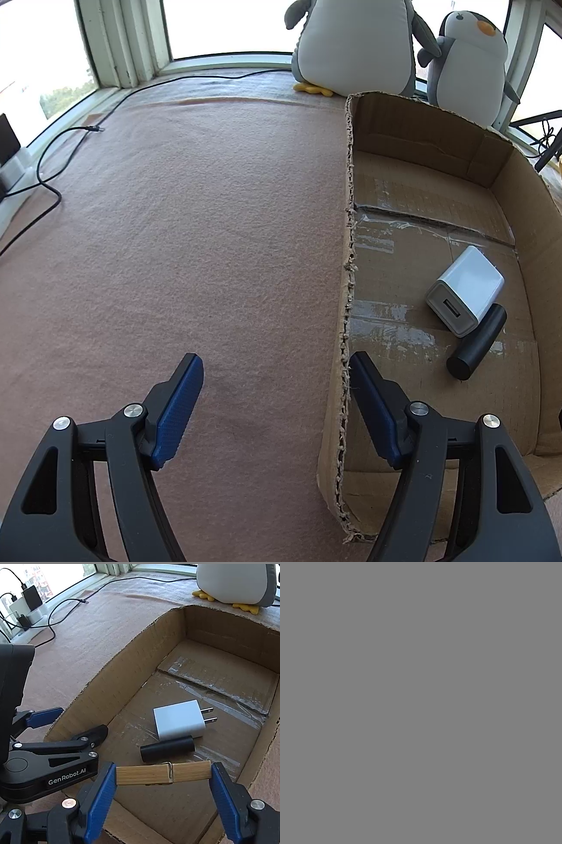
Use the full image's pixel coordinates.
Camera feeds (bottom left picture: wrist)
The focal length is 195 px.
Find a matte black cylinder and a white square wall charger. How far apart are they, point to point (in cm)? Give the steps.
Matte black cylinder: pixel (167, 747), depth ≈ 18.0 cm
White square wall charger: pixel (180, 723), depth ≈ 18.5 cm
Gap across the image ≈ 2.6 cm
Depth gap = 18.5 − 18.0 = 0.5 cm
Straight-line distance = √(gap across the image² + depth gap²) = √(2.6² + 0.5²) = 2.6 cm
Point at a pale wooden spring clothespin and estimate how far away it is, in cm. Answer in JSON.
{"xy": [161, 773], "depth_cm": 10.9}
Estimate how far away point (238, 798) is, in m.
0.078
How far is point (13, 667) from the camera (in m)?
0.084
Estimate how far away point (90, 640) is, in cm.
32.6
